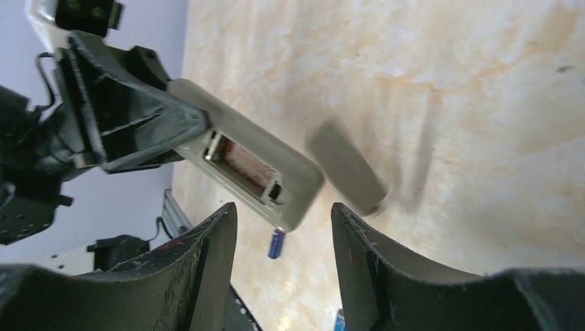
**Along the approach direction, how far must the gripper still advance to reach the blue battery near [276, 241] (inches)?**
1.9 inches

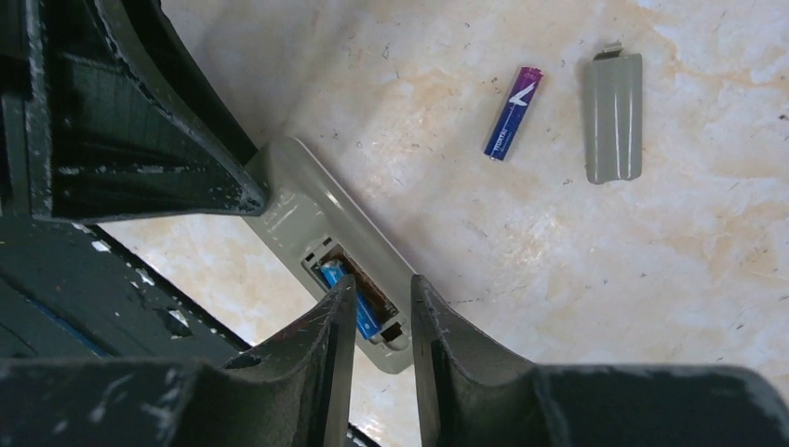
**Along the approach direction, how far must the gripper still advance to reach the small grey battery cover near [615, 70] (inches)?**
3.4 inches

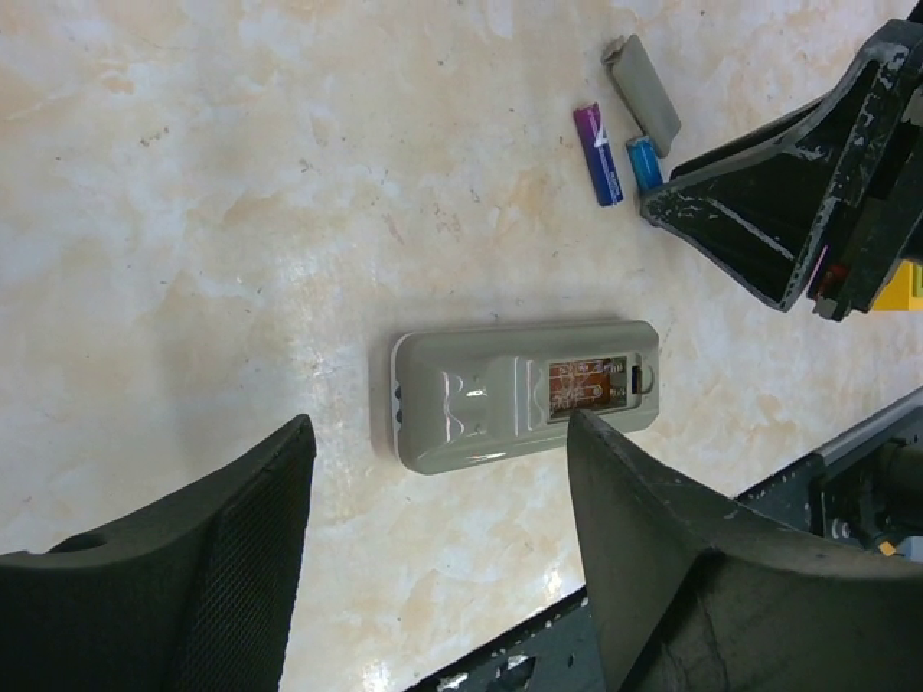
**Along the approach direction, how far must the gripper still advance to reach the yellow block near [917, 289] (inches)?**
8.3 inches

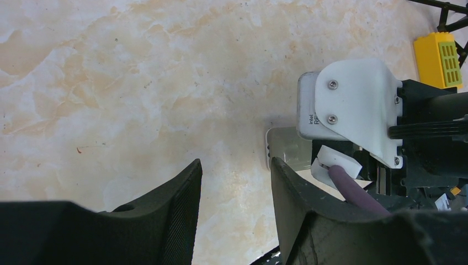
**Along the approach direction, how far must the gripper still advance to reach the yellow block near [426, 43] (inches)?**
11.3 inches

